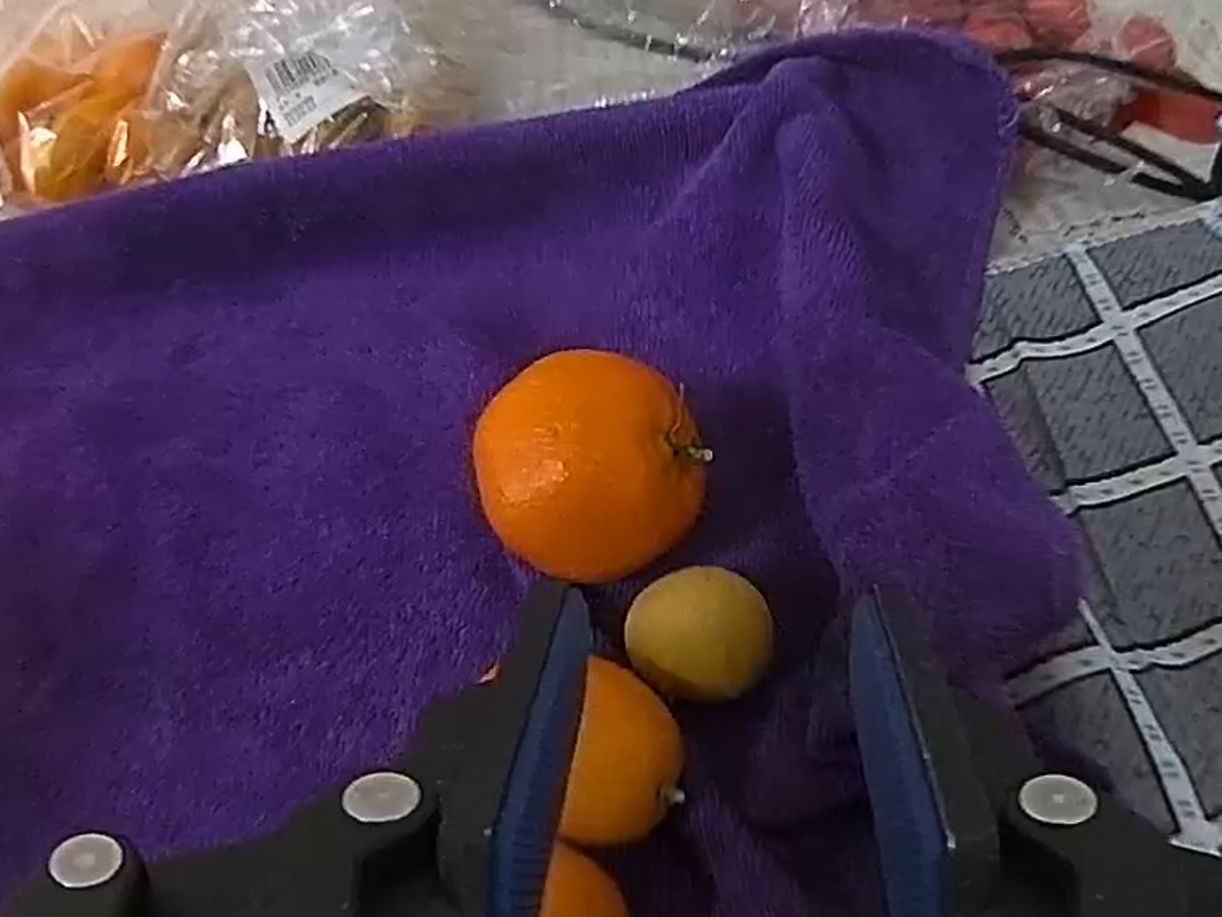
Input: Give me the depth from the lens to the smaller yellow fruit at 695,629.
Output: Its depth is about 0.159m.
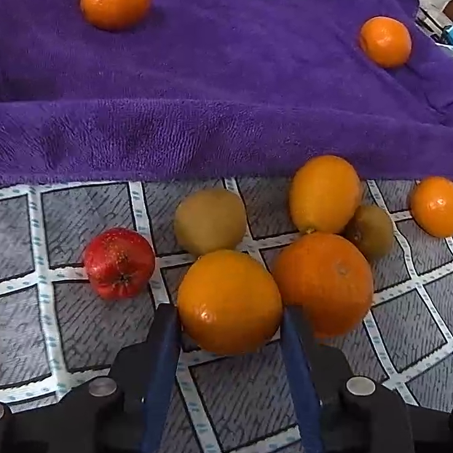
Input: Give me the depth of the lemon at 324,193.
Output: Its depth is about 0.151m.
